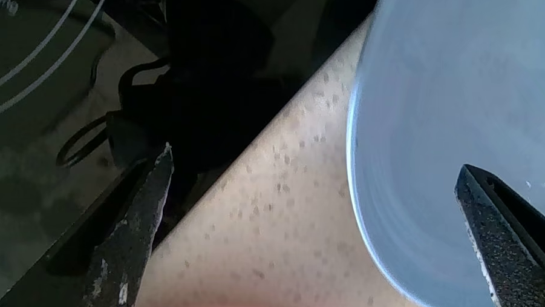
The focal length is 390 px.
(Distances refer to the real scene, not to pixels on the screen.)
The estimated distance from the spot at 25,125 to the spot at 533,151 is 209 millimetres.
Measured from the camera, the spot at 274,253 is 166 millimetres away.
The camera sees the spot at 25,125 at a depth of 130 millimetres.
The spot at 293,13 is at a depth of 137 millimetres.
